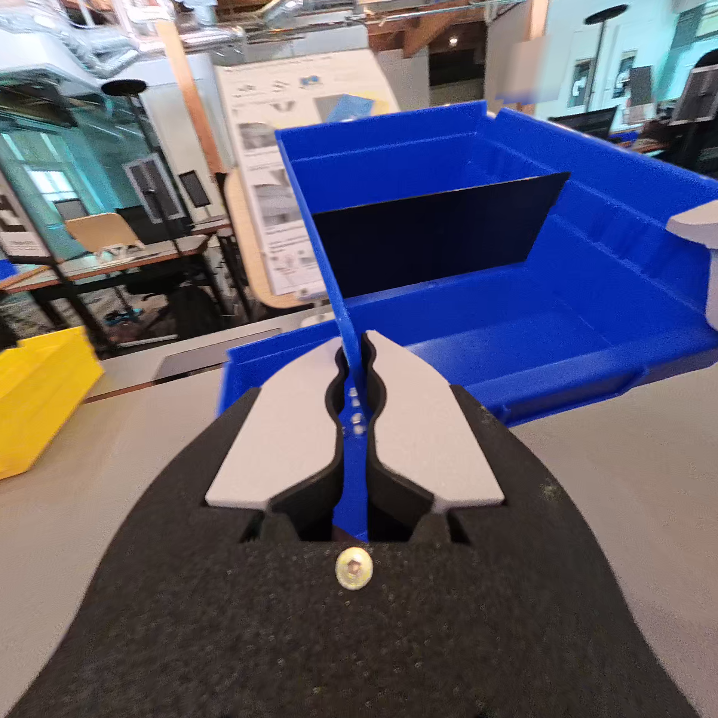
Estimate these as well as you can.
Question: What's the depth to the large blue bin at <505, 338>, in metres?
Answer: about 0.230 metres

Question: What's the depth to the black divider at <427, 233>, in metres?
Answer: about 0.229 metres

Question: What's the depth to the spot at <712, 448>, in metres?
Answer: about 0.301 metres

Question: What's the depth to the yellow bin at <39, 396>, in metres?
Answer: about 0.463 metres

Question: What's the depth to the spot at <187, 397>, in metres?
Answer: about 0.513 metres

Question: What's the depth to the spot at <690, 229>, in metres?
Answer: about 0.154 metres

